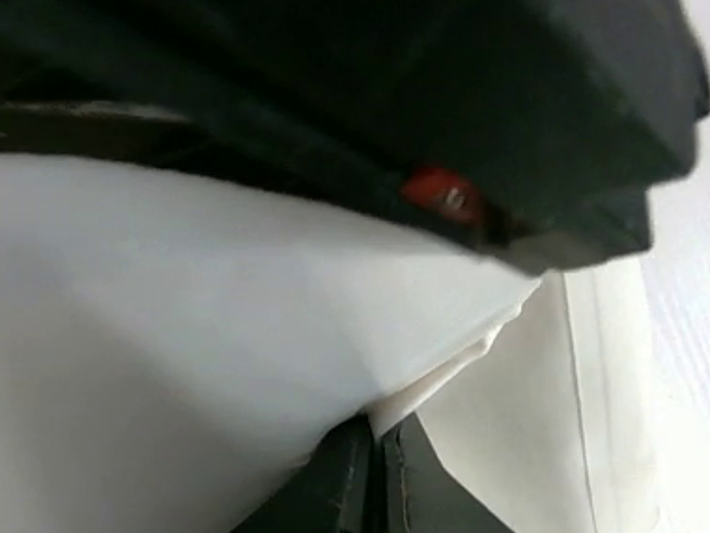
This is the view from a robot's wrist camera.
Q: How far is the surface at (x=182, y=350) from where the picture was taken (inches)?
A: 4.9in
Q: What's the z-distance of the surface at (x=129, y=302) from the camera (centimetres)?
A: 12.4cm
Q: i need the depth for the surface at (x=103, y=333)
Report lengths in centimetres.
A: 12.7cm
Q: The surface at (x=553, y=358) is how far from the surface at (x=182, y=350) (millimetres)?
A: 98mm
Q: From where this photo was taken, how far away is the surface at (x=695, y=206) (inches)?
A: 7.7in
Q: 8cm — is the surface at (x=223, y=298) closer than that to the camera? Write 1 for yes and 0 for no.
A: 0
